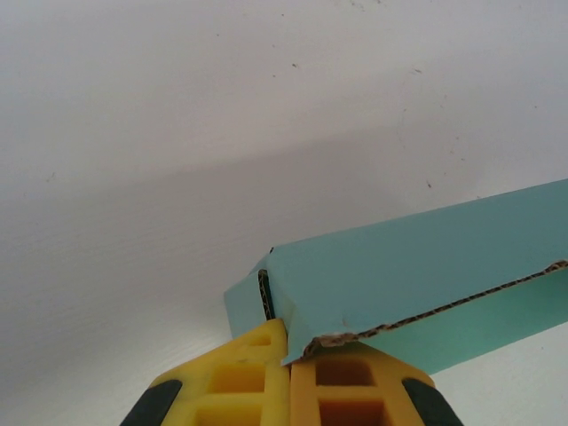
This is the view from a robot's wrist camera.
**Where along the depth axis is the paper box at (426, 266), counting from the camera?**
Close to 8.8 centimetres.

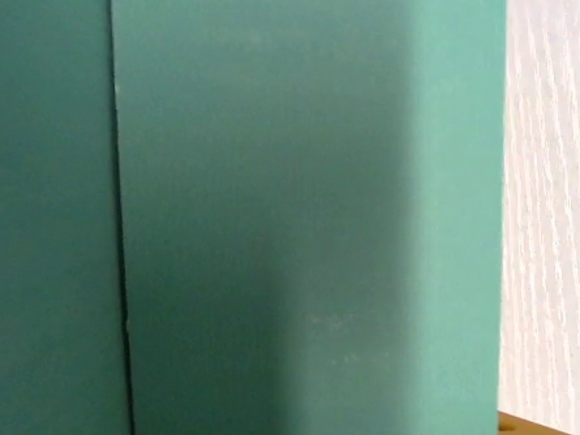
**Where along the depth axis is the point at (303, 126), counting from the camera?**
Close to 5.4 centimetres.

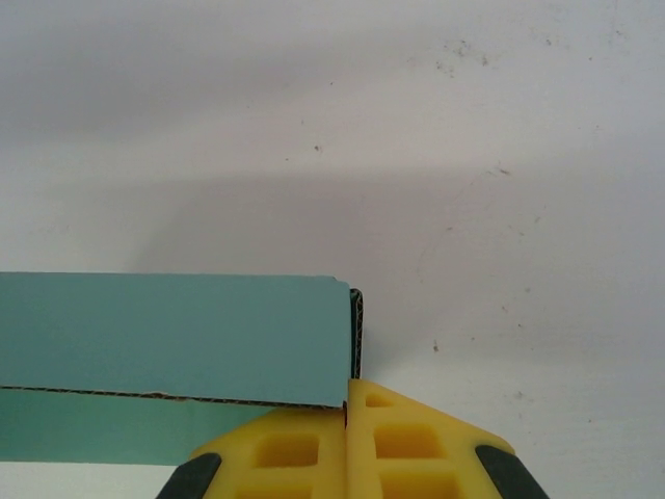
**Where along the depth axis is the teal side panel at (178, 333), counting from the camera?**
Close to 8.2 centimetres.

